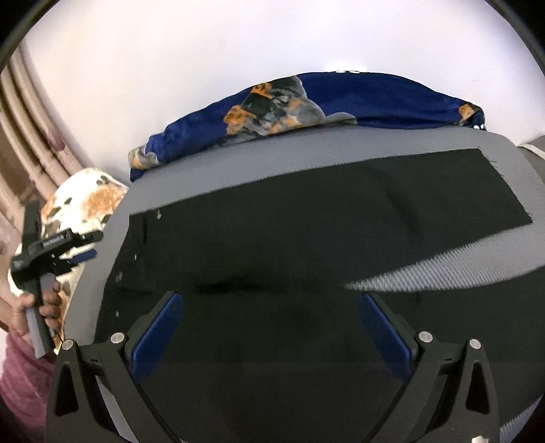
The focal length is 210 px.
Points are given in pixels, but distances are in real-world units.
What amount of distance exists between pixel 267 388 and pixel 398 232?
220mm

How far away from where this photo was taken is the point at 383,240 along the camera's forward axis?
0.713 ft

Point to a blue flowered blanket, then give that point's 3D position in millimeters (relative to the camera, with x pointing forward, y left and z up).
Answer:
[341,99], at (326, -131, 252)

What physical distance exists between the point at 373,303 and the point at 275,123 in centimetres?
40.9

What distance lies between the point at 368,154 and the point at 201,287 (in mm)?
329

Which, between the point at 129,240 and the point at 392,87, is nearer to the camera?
the point at 392,87

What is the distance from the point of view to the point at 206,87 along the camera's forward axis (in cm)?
43.7

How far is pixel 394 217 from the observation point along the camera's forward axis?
228 millimetres

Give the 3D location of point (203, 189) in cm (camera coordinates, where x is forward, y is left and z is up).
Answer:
(39.4, 13.6, 8.3)

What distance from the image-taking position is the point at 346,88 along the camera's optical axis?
314 mm

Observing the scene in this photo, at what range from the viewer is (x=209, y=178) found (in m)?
0.411

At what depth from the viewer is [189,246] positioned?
0.307 meters

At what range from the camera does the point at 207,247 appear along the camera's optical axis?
29.3 cm

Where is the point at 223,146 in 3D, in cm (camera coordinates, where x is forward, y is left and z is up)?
(48.1, 12.0, 21.3)

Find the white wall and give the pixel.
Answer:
(204, 51)

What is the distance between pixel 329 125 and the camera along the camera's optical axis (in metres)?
0.397

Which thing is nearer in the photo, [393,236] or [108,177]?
[393,236]

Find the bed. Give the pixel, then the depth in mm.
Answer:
(205, 173), 430 mm

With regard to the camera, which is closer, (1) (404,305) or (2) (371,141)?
(1) (404,305)

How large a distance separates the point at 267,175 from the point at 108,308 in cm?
40.1
